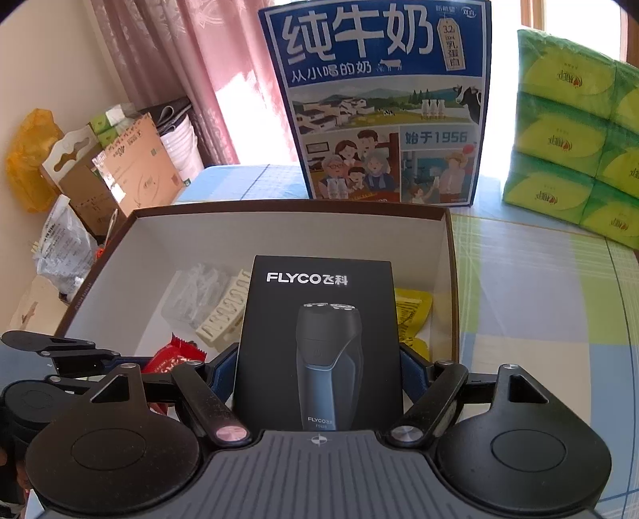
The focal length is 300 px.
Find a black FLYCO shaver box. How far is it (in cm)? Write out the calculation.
Position in the image: (320, 339)
Edge pixels: (240, 345), (398, 340)
Apparent span = sqrt((398 - 240)^2 + (345 - 340)^2) = 158 px
Actual span ≈ 6.9 cm
Distance = focal length * actual span / apparent span = 300 * 6.9 / 158 = 13.1 cm
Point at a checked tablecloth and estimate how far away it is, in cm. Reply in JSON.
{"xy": [539, 300], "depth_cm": 26.7}
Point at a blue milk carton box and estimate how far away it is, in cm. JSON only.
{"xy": [383, 104], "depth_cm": 27.1}
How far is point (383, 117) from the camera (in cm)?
28.4
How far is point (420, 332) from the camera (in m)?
0.276
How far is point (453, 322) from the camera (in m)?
0.162
